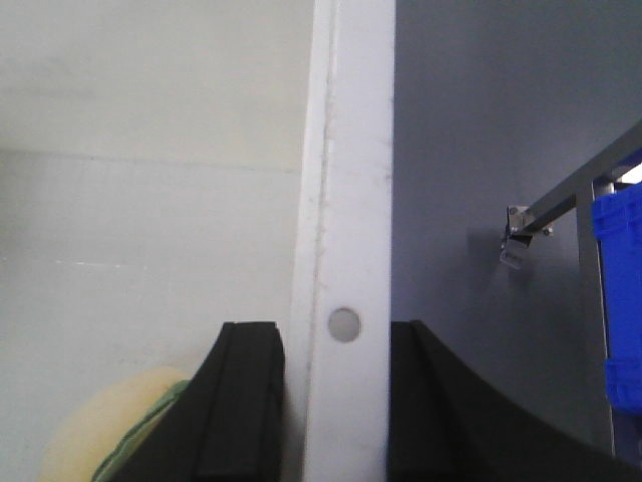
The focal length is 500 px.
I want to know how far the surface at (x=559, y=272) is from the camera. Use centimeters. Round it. 117 cm.
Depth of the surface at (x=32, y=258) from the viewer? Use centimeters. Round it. 35 cm.
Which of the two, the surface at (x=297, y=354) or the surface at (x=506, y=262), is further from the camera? The surface at (x=506, y=262).
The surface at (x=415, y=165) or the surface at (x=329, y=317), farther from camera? The surface at (x=415, y=165).
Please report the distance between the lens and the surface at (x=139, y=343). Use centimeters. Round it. 32 cm.
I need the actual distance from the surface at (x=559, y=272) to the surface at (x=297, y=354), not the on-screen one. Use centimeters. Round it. 121 cm.
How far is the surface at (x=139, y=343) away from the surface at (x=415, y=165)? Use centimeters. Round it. 103 cm.
